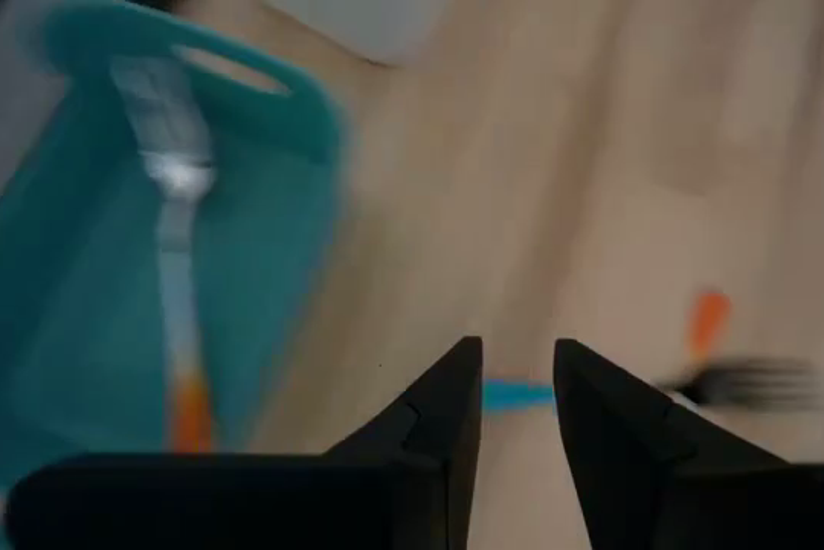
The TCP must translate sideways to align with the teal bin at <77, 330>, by 22 cm left.
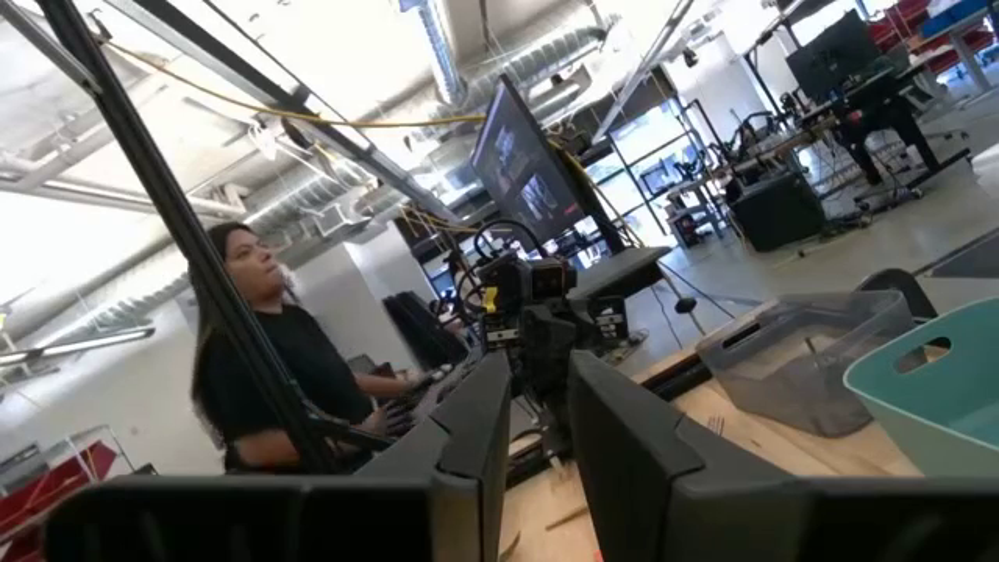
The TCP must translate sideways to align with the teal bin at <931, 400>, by 33 cm right.
